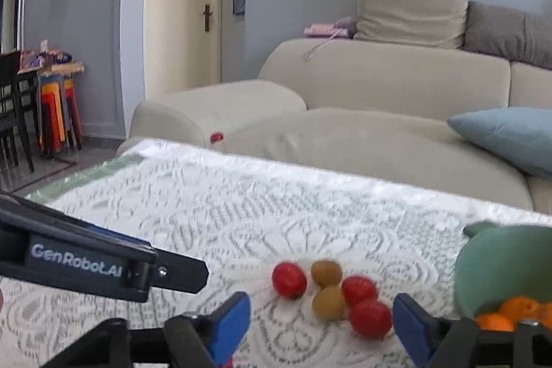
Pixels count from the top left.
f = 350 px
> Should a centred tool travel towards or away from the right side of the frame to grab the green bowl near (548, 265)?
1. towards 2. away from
1
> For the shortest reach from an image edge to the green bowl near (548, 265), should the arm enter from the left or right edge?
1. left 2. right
2
